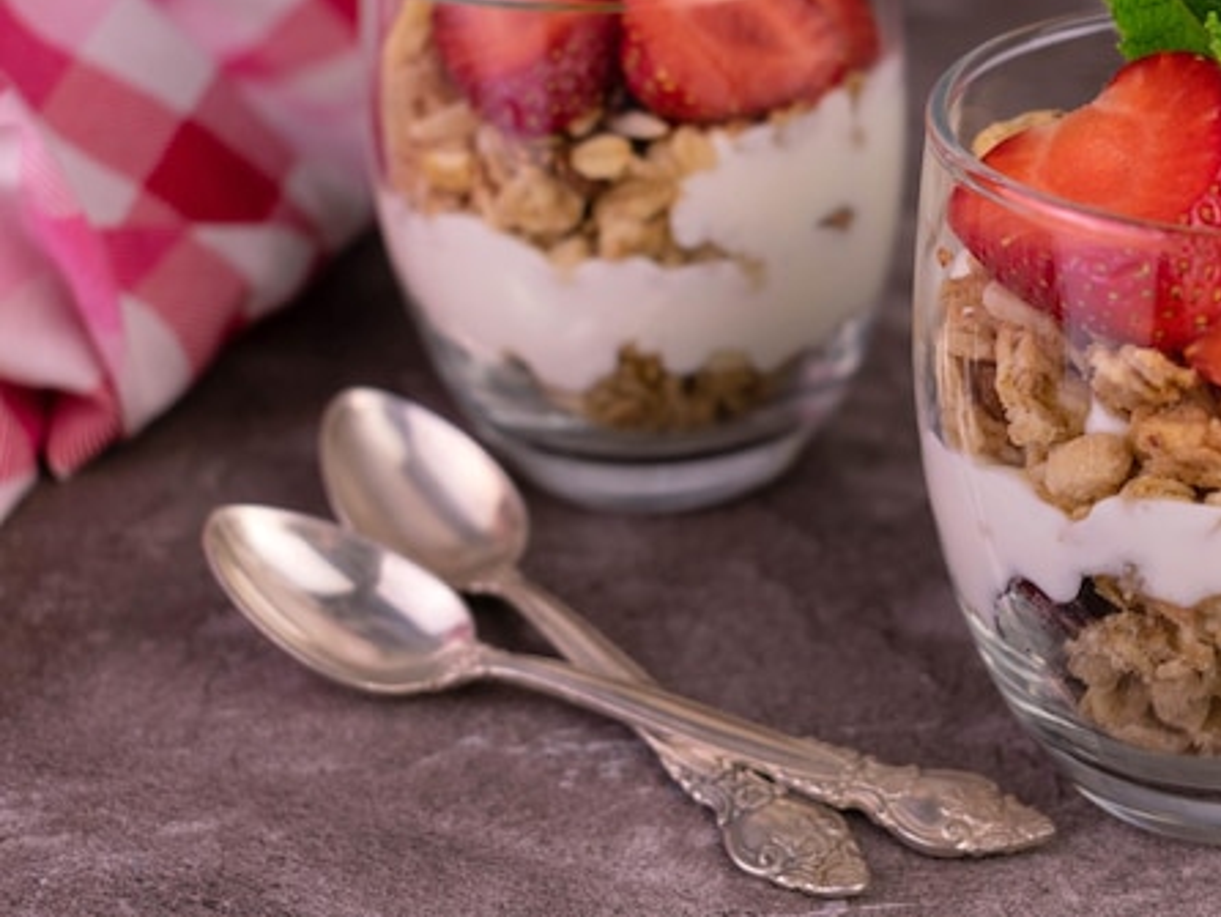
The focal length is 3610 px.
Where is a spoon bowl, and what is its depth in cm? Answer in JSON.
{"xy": [340, 603], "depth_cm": 47.9}
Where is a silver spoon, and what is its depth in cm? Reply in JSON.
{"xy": [442, 652], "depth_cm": 47.2}
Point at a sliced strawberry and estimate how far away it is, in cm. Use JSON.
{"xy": [1129, 176], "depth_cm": 40.9}
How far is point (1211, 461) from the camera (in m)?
0.397
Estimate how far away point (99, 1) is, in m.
0.572
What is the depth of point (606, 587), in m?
0.505
